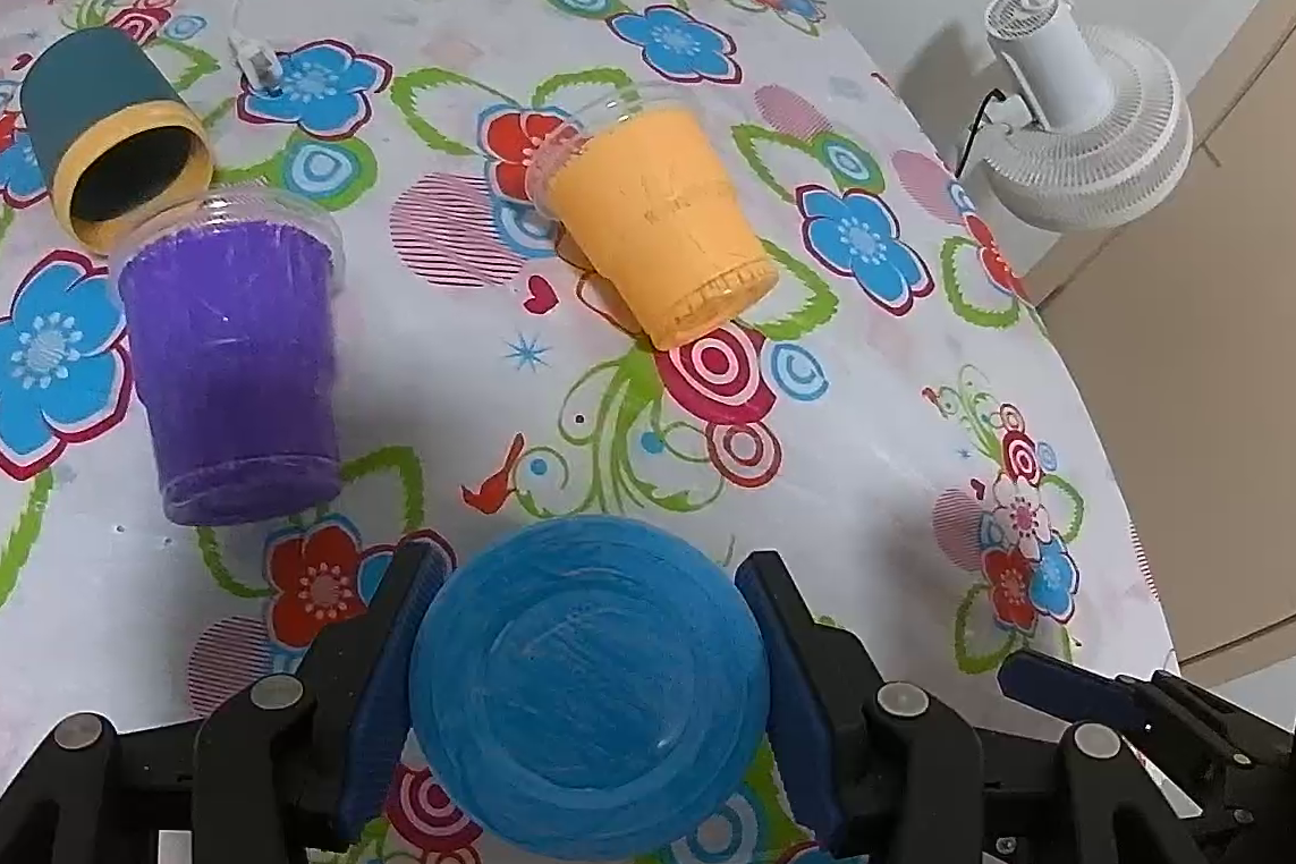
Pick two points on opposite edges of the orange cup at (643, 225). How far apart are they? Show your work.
True size ≈ 5.9 cm
Edges: (593, 266), (721, 164)
Size in the image = √((721 - 593)² + (266 - 164)²) = 164 px
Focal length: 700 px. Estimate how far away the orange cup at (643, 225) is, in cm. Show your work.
Distance = focal length · true size / size in the image = 700 · 5.9 / 164 = 25.2 cm
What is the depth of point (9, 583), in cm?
16.2
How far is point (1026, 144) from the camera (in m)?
0.63
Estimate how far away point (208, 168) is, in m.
0.24
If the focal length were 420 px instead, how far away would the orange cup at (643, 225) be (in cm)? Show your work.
Distance = focal length · true size / size in the image = 420 · 5.9 / 164 = 15.1 cm
